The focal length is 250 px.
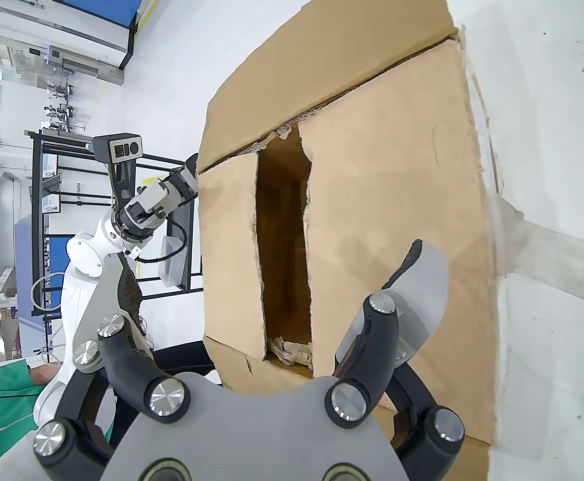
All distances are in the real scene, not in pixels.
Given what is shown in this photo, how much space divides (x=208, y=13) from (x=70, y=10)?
2610mm

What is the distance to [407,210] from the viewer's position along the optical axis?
164mm

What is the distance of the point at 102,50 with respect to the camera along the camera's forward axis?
10.118 feet

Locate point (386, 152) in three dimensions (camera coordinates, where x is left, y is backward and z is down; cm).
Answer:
(-6.3, -17.1, -6.0)

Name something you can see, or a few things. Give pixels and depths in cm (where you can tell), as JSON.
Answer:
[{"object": "cardboard box", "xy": [388, 173], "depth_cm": 17.1}, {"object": "white worktop", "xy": [542, 121]}]

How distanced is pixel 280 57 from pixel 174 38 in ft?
10.22

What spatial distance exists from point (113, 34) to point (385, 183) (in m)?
4.88

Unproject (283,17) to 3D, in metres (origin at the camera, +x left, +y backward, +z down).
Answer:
(0.050, -1.339, -1.306)

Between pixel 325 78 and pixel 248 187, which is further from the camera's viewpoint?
pixel 248 187

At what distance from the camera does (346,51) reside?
0.600 feet

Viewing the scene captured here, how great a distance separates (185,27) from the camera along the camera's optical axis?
2.15m

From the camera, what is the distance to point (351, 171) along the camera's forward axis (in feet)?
0.62

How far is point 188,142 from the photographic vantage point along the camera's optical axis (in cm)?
211.4

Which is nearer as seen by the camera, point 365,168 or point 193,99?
point 365,168

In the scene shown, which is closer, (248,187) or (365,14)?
(365,14)

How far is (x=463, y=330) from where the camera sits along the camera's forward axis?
0.474 ft

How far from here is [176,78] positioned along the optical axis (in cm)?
229.9

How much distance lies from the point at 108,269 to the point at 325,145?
6.81 inches
